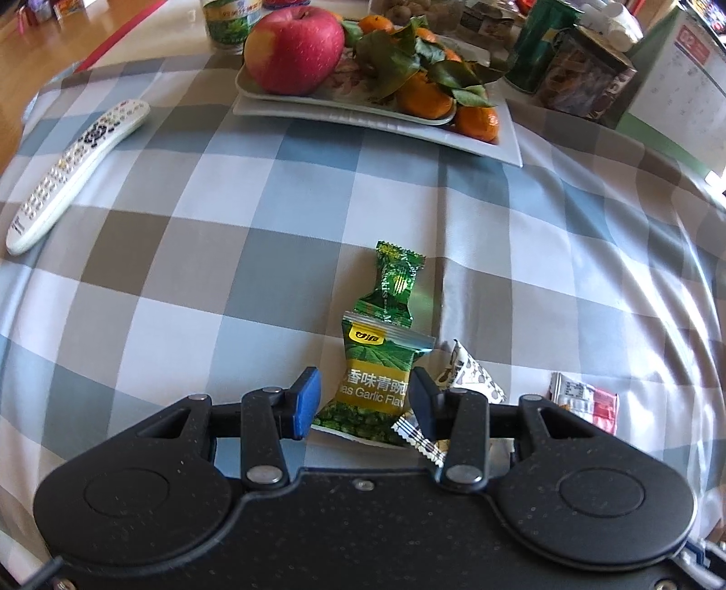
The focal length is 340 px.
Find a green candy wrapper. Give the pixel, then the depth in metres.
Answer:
[395, 284], 0.198 metres

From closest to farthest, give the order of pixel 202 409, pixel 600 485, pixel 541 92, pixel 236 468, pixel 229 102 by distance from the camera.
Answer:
pixel 600 485, pixel 202 409, pixel 236 468, pixel 229 102, pixel 541 92

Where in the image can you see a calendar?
(681,91)

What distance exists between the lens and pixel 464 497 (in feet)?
0.177

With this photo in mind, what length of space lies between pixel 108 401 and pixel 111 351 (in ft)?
0.107

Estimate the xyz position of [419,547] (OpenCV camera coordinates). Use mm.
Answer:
(9, 40, 43)

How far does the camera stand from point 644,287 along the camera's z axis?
0.815 feet

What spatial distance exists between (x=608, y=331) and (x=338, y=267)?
224mm

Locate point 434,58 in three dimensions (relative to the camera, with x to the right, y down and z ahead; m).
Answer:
(0.052, -0.183, 0.210)

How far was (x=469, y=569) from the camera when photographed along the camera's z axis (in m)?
0.037

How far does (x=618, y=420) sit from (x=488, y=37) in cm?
48.4

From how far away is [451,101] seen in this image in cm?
22.7

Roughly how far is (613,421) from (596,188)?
23.2 cm

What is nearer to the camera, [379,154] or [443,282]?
[443,282]

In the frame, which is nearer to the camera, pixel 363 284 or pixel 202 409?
pixel 202 409

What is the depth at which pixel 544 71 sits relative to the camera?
0.286m

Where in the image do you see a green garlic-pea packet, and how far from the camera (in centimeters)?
(377, 390), 16.7 centimeters

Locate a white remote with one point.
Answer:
(73,173)

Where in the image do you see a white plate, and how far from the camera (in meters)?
(508, 145), 0.255 meters

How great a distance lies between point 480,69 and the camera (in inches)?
10.39

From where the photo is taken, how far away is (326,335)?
197 millimetres

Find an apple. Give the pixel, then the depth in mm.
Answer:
[295, 46], 177 mm

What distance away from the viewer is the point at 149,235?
7.96 inches
